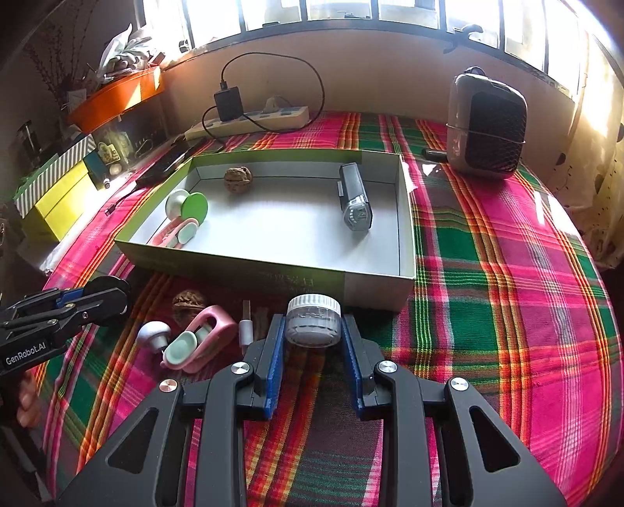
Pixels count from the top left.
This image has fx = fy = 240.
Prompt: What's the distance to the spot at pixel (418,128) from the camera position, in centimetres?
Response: Its depth is about 36.5 centimetres.

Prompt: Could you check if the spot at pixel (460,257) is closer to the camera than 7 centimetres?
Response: no

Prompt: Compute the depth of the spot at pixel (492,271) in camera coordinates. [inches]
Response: 5.9 inches.

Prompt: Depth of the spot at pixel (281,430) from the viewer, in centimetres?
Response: Close to 10.3 centimetres.

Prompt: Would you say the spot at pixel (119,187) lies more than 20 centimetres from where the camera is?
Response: yes

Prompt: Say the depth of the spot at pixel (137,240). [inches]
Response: Depth: 7.6 inches.

